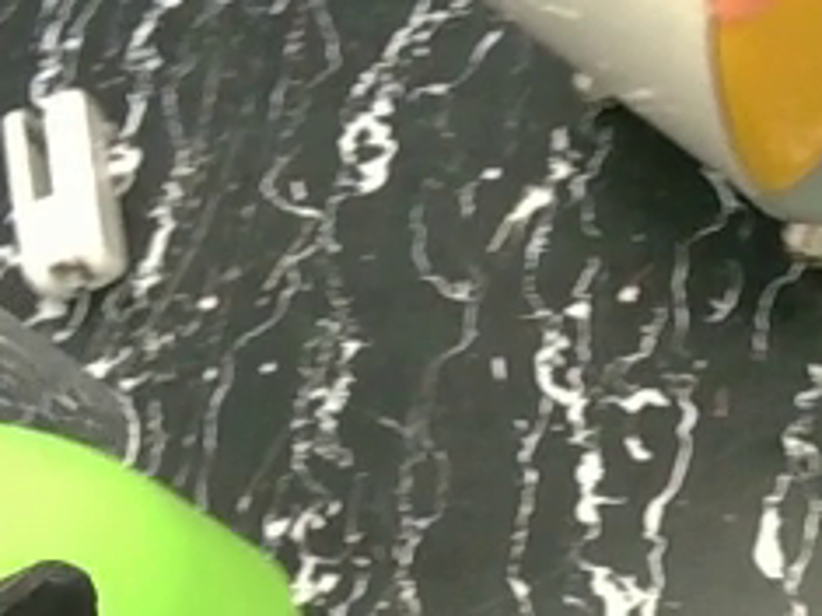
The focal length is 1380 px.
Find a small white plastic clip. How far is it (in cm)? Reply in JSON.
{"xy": [57, 141], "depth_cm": 62.6}
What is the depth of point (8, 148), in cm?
67.3
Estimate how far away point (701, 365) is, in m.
0.53
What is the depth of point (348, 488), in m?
0.54
